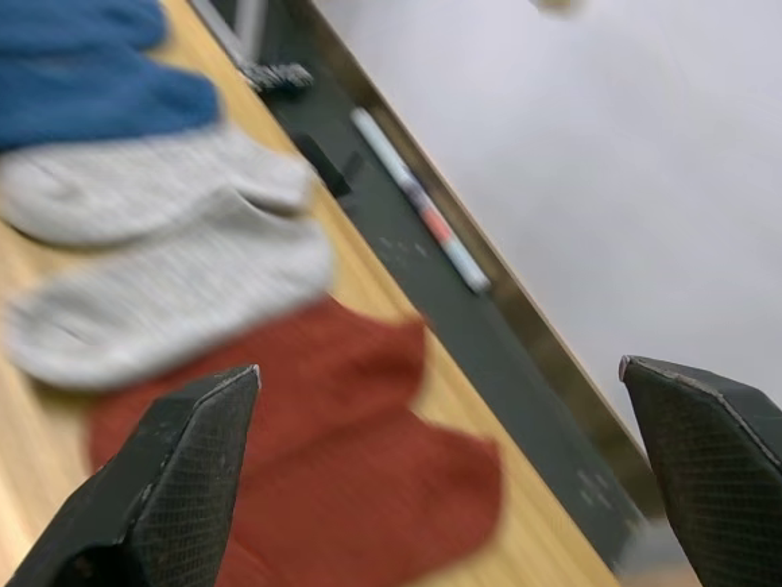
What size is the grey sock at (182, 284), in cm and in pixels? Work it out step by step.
True span ≈ 20.2 cm
Opposite edges: (15, 364), (315, 221)
Span in the image = sqrt((315 - 15)^2 + (364 - 221)^2) = 332 px
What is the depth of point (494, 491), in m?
0.320
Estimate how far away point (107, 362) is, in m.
0.270
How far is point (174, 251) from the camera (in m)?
0.327
